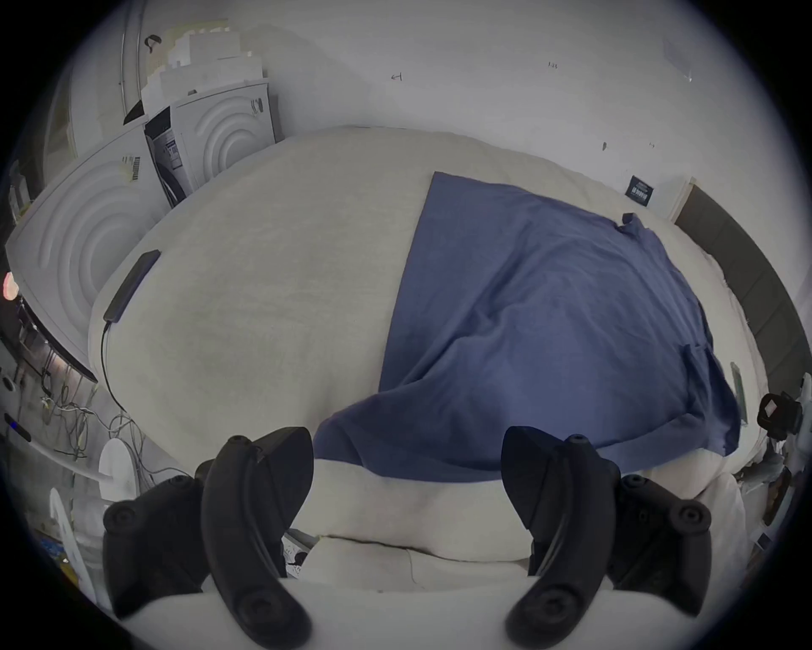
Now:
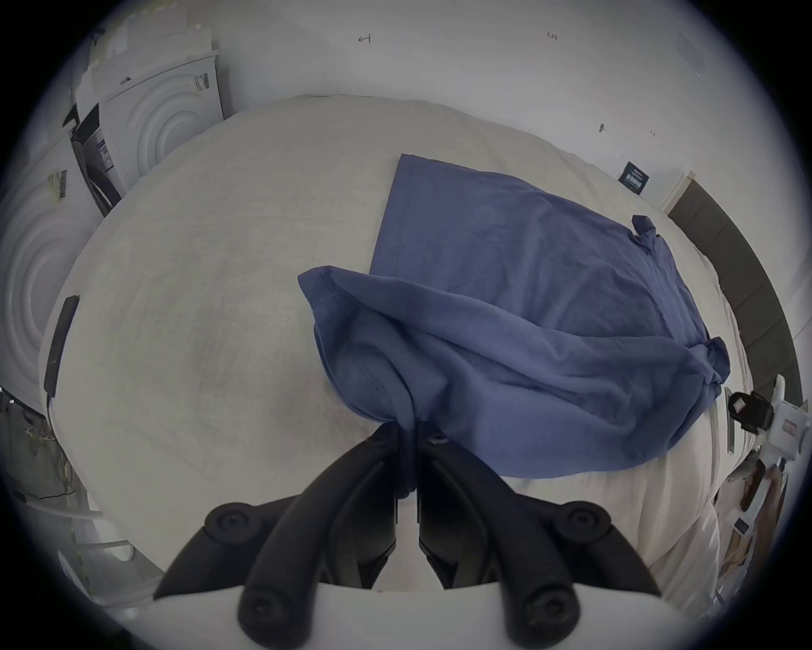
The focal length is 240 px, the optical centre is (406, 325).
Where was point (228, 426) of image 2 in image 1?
[327, 297]
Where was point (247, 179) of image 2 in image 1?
[324, 182]
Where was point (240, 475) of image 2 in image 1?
[331, 323]
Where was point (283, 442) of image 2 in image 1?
[366, 302]
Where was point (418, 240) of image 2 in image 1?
[447, 218]
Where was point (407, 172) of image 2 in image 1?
[438, 184]
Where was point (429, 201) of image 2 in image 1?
[454, 199]
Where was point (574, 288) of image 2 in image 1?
[554, 247]
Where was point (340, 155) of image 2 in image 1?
[391, 171]
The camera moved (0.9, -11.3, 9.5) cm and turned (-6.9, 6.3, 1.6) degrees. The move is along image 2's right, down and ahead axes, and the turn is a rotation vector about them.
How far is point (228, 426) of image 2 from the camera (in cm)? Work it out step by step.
Match in image 1: (327, 297)
Lens distortion: too large to triangulate
Estimated depth: about 11.4 cm
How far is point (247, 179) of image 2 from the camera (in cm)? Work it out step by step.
Match in image 1: (324, 182)
Lens distortion: too large to triangulate
Estimated depth: about 23.0 cm
